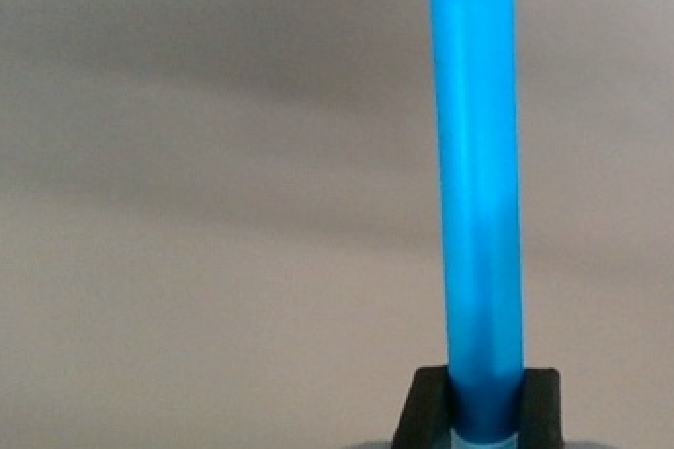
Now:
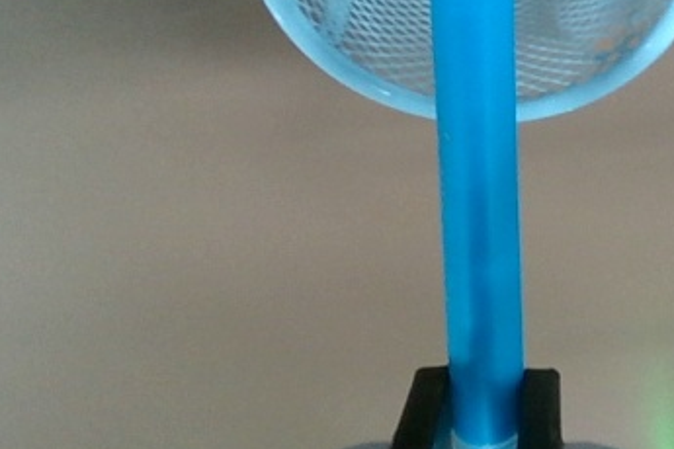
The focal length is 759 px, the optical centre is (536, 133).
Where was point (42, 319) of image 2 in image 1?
[257, 376]
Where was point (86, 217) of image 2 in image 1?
[405, 287]
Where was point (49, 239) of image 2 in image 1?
[350, 298]
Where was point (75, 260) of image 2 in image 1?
[352, 325]
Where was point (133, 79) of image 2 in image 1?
[565, 180]
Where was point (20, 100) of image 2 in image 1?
hidden
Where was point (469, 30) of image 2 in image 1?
moved
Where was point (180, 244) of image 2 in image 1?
hidden
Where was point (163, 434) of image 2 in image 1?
out of view
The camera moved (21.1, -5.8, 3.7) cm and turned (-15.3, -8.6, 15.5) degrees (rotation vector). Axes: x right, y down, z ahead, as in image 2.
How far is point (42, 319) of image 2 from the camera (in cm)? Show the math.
Match in image 1: (257, 376)
Lens distortion: too large to triangulate
Depth ~ 41.4 cm
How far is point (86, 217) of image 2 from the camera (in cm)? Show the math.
Match in image 1: (405, 287)
Lens distortion: small
Corrected for the turn = (405, 287) rotated by (15.3, 8.6, -15.5) degrees = (538, 97)
Parallax in x = 538 - 86 = 452 px
Pixels from centre = 538 - 536 = 2 px
Depth = (focal length * move right - pixels from centre * move ahead) / parallax = (759 * 21.1 - 2 * 3.7) / 452 = (16014.9 - 7.4) / 452 = 16007.5 / 452 = 35.4 cm
